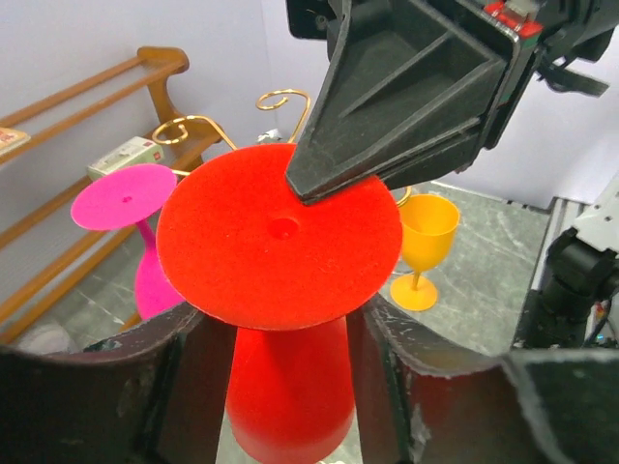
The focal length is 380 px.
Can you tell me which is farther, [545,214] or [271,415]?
[545,214]

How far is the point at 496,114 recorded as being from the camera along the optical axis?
152mm

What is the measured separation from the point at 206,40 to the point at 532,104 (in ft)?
2.154

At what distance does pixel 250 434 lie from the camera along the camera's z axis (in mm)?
177

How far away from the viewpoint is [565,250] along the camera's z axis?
1.577ft

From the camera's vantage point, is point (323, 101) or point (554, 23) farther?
point (554, 23)

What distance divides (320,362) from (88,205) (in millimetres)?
209

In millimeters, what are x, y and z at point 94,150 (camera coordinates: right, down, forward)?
(-379, -149, 664)

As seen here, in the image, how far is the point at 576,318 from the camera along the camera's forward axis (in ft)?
1.734

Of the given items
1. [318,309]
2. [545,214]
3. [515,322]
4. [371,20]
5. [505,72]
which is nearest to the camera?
[318,309]

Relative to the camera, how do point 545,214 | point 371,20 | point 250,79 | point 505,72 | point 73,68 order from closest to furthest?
point 505,72, point 371,20, point 73,68, point 545,214, point 250,79

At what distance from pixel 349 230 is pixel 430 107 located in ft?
0.161

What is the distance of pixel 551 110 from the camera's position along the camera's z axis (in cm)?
67.3

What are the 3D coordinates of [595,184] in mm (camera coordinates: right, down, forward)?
(542, -95, 707)

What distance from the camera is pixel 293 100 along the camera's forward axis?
38.85 inches

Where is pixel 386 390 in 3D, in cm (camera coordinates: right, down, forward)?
(1.8, 3.7, 8.9)

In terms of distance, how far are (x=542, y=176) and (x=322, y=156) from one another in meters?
0.781

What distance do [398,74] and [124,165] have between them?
581 millimetres

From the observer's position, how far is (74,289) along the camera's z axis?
0.664 m

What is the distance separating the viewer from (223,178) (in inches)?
4.94

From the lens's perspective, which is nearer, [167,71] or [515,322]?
[515,322]

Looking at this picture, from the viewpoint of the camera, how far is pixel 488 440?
0.046 meters

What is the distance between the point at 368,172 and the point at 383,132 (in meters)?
0.015
